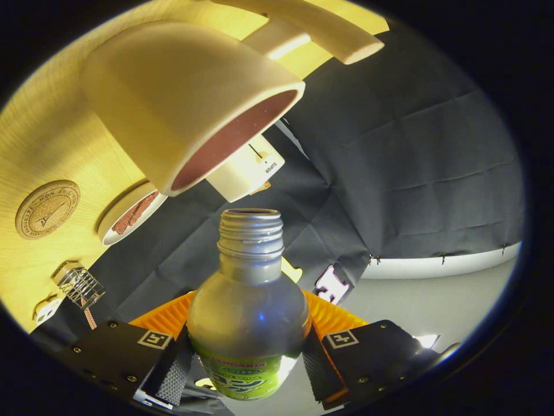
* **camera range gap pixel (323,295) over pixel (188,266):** 0.420m
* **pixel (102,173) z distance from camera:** 0.133m
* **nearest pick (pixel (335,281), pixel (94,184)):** Pixel (94,184)
